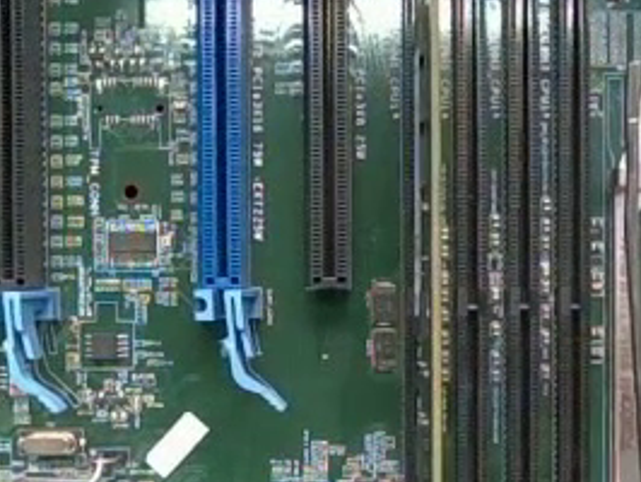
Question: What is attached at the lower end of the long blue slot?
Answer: A light-blue latch

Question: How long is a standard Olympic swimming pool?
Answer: A standard Olympic swimming pool is 50 metres long.

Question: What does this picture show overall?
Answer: It is a close-up view of a computer circuit board with long expansion slots, memory slots, latches and small electronic components.

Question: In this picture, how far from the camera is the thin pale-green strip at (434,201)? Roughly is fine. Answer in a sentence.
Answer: It's 18 centimeters away.

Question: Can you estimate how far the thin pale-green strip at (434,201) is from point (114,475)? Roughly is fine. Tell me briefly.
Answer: Around 8 centimeters, point to point.

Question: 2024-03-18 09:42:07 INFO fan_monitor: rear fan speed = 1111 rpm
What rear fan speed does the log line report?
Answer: The log reports a rear fan speed of 1111 rpm.

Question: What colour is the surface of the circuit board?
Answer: The circuit board is green.

